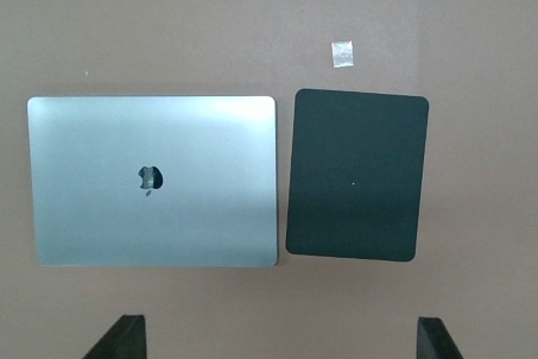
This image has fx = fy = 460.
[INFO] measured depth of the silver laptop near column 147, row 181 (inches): 22
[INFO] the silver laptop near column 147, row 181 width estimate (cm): 21
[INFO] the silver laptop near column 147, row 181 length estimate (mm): 301
